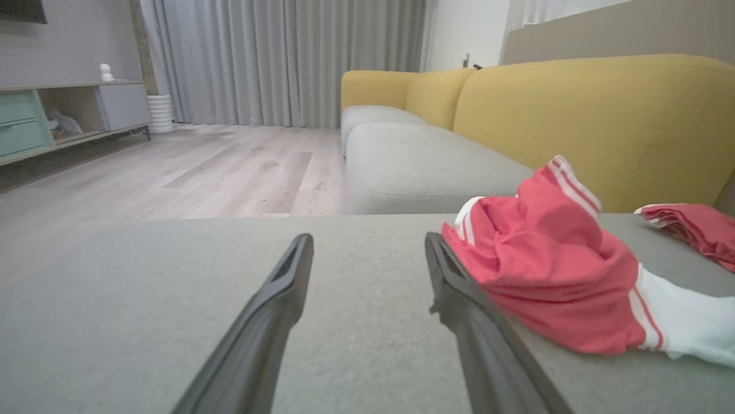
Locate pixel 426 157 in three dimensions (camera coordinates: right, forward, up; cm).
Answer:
(17.4, 81.6, 17.9)

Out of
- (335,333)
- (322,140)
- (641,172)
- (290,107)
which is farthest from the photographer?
(290,107)

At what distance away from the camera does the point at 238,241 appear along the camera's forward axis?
338 mm

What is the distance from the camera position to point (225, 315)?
8.88 inches

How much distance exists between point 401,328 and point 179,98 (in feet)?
13.236

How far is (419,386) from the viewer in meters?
0.178

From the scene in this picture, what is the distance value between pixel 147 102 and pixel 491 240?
9.961 ft

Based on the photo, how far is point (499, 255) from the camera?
22.8cm

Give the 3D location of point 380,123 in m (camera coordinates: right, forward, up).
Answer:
(0.068, 1.435, 0.488)

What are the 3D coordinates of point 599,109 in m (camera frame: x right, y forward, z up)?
(0.589, 0.688, 0.279)

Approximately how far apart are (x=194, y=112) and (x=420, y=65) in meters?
2.745

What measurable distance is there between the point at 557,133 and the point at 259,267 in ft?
3.008

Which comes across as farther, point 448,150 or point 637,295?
point 448,150

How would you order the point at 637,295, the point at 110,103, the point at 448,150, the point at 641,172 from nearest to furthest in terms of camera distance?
the point at 637,295 → the point at 641,172 → the point at 448,150 → the point at 110,103

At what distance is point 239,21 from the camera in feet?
9.795

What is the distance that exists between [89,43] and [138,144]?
0.856m

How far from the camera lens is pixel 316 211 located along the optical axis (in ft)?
4.261

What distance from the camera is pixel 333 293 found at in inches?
9.93

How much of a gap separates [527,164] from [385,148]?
1.613ft

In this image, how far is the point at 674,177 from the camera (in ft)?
1.946

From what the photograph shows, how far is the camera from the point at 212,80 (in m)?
3.192

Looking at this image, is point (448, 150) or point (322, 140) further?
point (322, 140)

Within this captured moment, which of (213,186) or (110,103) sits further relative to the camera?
(110,103)
